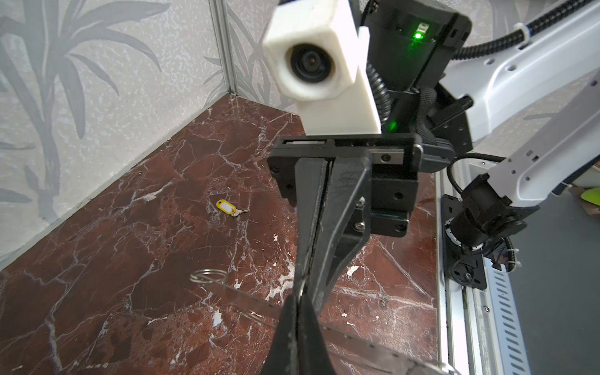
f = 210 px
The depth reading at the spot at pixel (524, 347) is 0.338 meters.
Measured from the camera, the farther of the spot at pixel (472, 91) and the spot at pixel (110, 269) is the spot at pixel (110, 269).
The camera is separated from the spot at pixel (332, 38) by 0.077 meters.
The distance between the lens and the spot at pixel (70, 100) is 0.407 meters.
